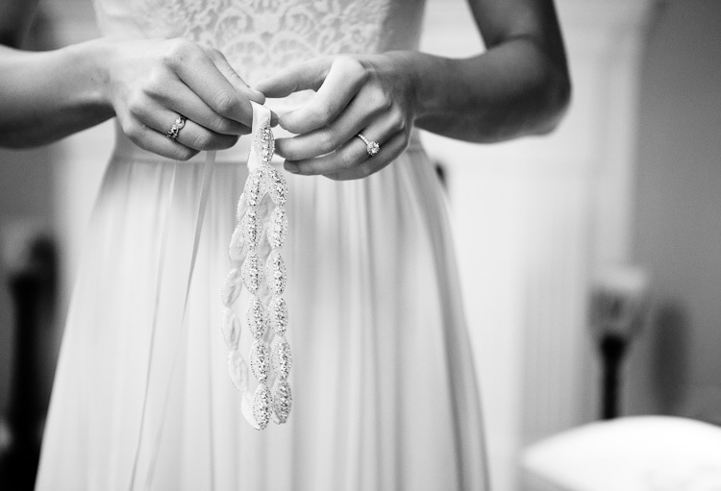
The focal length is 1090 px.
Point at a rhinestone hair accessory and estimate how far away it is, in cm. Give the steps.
Pixel: (259, 287)
Edge pixels: (259, 106), (259, 429)
Span in the image = 429 − 106 = 323 px
Physical span ≈ 24.5 cm
Distance from the camera = focal length × physical span ÷ span in the image = 1090 × 24.5 ÷ 323 = 82.7 cm
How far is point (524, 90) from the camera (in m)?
0.991
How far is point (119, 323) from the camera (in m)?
0.946
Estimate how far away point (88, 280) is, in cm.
97.1
